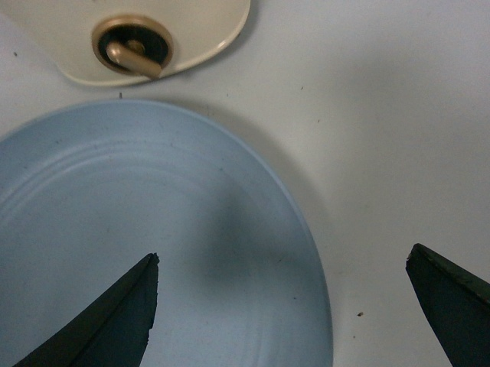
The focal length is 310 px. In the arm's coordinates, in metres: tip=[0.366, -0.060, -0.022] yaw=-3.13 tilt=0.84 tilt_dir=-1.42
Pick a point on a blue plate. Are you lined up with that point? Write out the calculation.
Blue plate: pixel (152, 229)
Where the gripper would land if lowered vertically: (275, 263)
Error right in the image ~ -0.066 m
Error up in the image ~ 0.018 m
Image right, in the arm's axes = (cos(yaw), sin(yaw)) = (cos(-3.13), sin(-3.13)) = (-1.000, -0.012)
Image up, in the arm's axes = (-sin(yaw), cos(yaw)) = (0.012, -1.000)
Move = error right * image right + error up * image up = -0.066 * (-1.000, -0.012) + 0.018 * (0.012, -1.000) = (0.066, -0.017) m
New position = tip + move = (0.366, -0.060) + (0.066, -0.017) = (0.432, -0.077) m
Length of the move = sqrt(0.066**2 + (-0.017)**2) = 0.068 m
Lined up (within 0.02 m)? 0.068 >= 0.02, so no
